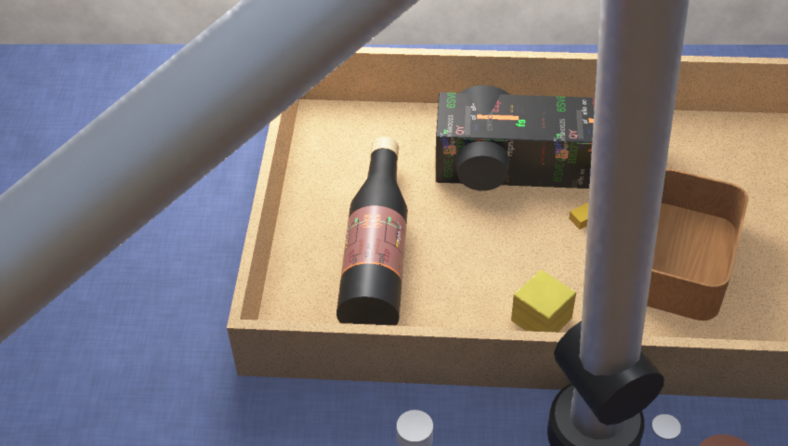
Compare the depth of the coin at column 666, row 426 and pixel column 699, row 36; which is closer to the camera?
Answer: The coin at column 666, row 426.
Compute the norm of the vector from the cylinder at column 414, row 429 to the bottle at column 374, row 244. (in centimetres)
Answer: 18.9 cm.
Tell me if the cylinder at column 414, row 429 is nearer to the camera than 70 cm.
Answer: Nope.
Could you estimate how far pixel column 492, row 258 is from the camera? (in centimetres)
Answer: 110.2 cm.
